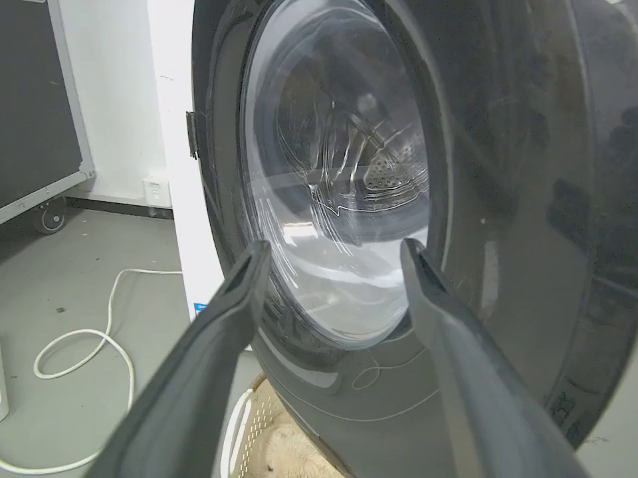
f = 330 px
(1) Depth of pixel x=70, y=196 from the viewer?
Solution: Approx. 123.5 cm.
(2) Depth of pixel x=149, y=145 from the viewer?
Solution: Approx. 109.7 cm.
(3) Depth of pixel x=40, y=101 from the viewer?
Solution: Approx. 92.9 cm.
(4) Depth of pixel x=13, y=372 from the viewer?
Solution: Approx. 65.4 cm.
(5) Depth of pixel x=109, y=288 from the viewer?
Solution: Approx. 88.0 cm.
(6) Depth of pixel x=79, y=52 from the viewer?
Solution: Approx. 97.2 cm.
